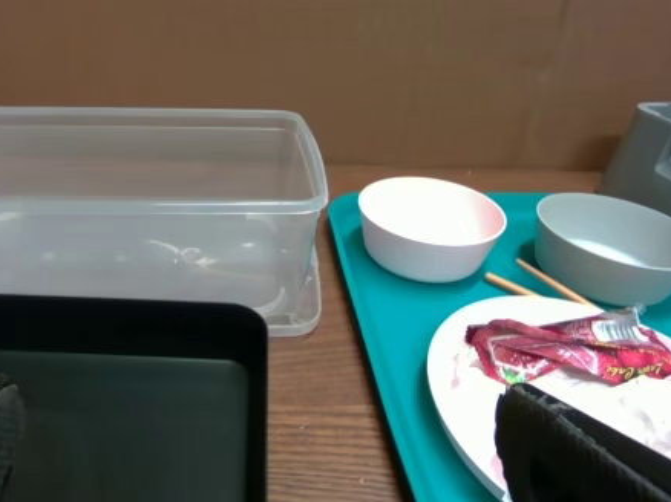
The distance separating the black tray @ [135, 372] from the fingertips is 9.5 inches.
The distance from the fingertips to the red wrapper @ [602, 343] is 11.4 inches.
